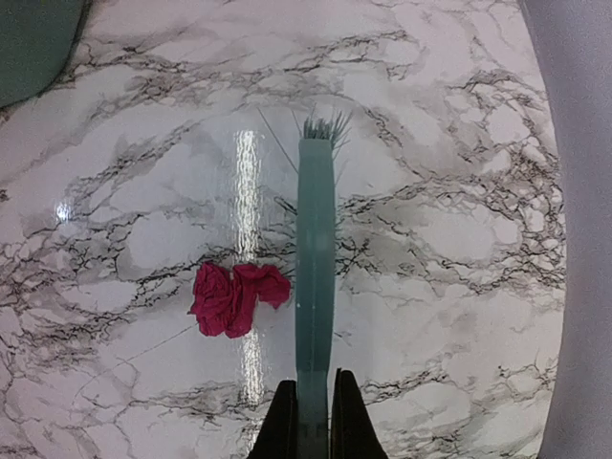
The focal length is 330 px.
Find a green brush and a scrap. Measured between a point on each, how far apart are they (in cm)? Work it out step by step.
Green brush: at (315, 277), depth ≈ 7.8 cm
Scrap: at (234, 297), depth ≈ 23.9 cm
Offset across the image ≈ 6.5 cm
Depth offset = 23.9 − 7.8 = 16.1 cm
Straight-line distance = √(offset across the image² + depth offset²) = √(6.5² + 16.1²) = 17.4 cm
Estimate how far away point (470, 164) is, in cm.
26.3
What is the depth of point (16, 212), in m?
0.225
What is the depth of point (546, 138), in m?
0.274
